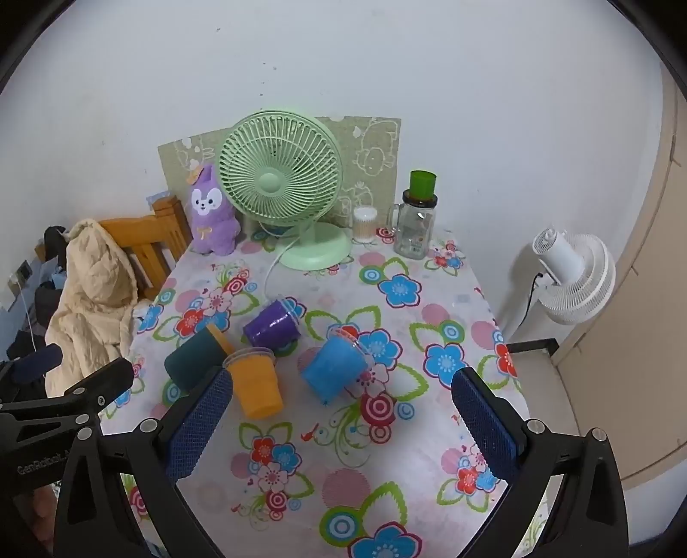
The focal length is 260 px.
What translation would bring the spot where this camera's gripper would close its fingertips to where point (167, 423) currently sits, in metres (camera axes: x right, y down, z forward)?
(-0.058, 0.006, -0.064)

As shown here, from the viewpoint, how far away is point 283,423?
323mm

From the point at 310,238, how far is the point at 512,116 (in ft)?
1.935

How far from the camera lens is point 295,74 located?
0.405 metres

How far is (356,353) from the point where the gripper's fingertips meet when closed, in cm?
20.6

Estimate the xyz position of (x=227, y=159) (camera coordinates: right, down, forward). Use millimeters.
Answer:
(-181, -213, 355)

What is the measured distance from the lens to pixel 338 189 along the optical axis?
406 millimetres

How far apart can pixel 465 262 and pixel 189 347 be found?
0.578 m

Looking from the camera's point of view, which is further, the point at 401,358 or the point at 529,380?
the point at 529,380

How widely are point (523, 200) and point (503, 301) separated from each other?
0.417 metres

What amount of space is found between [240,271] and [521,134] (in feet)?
2.513

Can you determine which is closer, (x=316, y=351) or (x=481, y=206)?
(x=316, y=351)

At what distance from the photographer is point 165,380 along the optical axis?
357 millimetres

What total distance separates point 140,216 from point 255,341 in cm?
62.1

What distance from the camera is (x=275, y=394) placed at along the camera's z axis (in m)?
0.314

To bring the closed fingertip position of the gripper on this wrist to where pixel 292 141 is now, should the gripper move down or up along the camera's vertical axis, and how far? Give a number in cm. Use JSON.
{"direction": "up", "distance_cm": 25.0}

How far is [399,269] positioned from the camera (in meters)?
0.545

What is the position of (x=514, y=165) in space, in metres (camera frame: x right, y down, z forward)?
(0.451, -0.332, 0.525)

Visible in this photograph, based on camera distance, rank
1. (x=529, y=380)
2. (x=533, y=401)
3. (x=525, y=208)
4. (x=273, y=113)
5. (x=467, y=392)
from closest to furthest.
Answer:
(x=467, y=392) → (x=273, y=113) → (x=525, y=208) → (x=533, y=401) → (x=529, y=380)

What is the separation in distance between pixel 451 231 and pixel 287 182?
0.490 meters

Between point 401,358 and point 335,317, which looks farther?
point 335,317

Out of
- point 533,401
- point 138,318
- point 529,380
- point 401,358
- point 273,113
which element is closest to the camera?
point 273,113

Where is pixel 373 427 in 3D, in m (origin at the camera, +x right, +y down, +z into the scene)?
(0.043, 0.178, 0.318)

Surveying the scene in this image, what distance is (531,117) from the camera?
1.389 feet

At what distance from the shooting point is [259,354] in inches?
13.00

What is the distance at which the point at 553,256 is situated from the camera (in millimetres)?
516

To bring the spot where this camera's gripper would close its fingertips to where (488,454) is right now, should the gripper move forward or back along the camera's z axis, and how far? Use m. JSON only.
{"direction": "back", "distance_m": 0.060}
